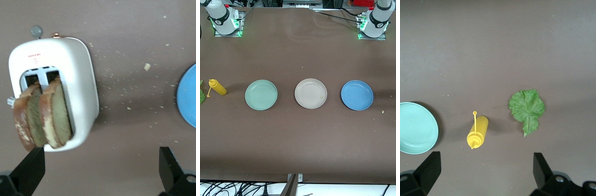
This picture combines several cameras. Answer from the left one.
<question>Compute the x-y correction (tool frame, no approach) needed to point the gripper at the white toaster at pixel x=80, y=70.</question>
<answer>5.7 cm left, 5.7 cm up</answer>
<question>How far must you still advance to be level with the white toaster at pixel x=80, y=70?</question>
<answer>22.5 cm</answer>
